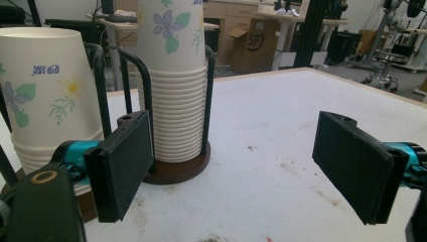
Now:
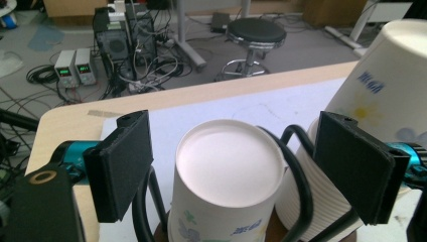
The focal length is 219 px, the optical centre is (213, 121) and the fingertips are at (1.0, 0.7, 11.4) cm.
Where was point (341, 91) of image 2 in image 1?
[134, 15]
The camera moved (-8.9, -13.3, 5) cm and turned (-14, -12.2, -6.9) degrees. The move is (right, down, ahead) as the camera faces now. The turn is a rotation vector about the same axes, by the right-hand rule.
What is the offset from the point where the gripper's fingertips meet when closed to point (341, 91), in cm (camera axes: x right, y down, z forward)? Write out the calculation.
Same point in image 1: (134, 15)
Lens distortion: small
With the camera's turn undone = (134, 15) rotated by (14, 12.2, 6.9) degrees = (193, -61)
Parallax in y = -61 - 91 = -152 px
Pixels from centre = -61 - 121 = -182 px
Depth = (focal length * move down - pixels from centre * move ahead) / parallax = (219 * (-13.3) - (-182) * 5) / (-152) = (-2912.7 - (-910)) / (-152) = -2002.7 / (-152) = 13.2 cm
Right of the camera = (x - centre x) * depth / focal length = (341 - 213) * 13.2 / 219 = 7.7 cm
Down from the camera = (y - centre y) * depth / focal length = (91 - 121) * 13.2 / 219 = -1.8 cm
Offset = (right, down, depth) - fingertips = (7.7, -1.8, 13.2) - (1.0, 0.7, 11.4) = (6.7, -2.5, 1.8) cm
Would the fingertips close on that exact spot? no
